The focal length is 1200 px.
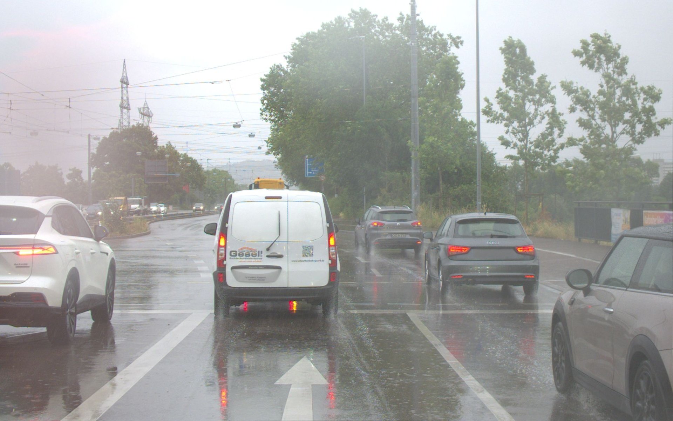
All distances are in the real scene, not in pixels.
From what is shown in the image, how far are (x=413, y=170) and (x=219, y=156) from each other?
60.9 meters

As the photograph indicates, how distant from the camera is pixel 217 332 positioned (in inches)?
622

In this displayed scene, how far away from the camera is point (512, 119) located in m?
48.7

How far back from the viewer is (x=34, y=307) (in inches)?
495

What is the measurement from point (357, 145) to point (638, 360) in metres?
69.7

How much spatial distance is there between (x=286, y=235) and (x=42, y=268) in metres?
4.22

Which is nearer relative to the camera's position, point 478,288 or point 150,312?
point 150,312

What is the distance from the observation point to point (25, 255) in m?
12.6

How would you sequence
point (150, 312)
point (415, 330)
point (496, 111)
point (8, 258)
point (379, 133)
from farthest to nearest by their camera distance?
point (379, 133)
point (496, 111)
point (150, 312)
point (415, 330)
point (8, 258)

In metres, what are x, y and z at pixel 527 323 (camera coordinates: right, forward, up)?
(3.17, 19.75, -1.92)

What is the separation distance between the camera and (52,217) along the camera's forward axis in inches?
505

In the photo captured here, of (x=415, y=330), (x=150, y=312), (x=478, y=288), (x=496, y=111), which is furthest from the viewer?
(x=496, y=111)

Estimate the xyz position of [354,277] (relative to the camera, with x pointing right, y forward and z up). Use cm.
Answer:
(28, 1604, -94)

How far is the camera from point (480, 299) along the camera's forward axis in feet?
65.1

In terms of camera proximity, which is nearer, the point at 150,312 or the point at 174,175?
the point at 174,175

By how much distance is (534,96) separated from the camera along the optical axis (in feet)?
161

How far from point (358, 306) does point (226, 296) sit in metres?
1.76

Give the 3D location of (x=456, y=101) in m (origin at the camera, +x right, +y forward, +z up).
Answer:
(6.18, 60.64, 5.22)

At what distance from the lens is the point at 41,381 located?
41.3ft

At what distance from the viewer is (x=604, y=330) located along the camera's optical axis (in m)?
8.49

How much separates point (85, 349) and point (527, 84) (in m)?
38.7

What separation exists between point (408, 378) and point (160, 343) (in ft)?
11.6

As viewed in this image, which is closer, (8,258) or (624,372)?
(624,372)
